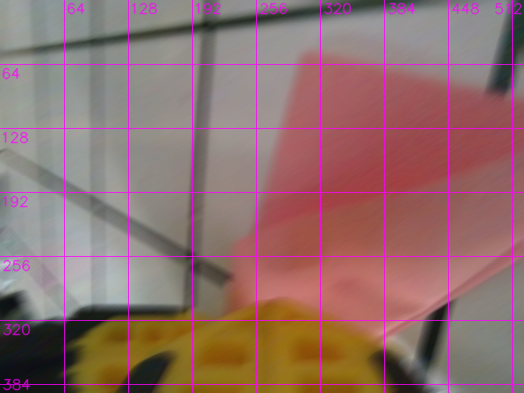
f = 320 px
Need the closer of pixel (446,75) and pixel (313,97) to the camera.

pixel (446,75)

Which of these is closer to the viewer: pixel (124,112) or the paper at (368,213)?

paper at (368,213)

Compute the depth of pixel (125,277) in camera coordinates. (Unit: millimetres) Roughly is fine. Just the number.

195

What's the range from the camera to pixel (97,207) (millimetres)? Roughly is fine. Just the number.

210

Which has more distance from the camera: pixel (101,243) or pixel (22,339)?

pixel (101,243)

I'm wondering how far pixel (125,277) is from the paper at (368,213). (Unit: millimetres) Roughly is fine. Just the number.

159

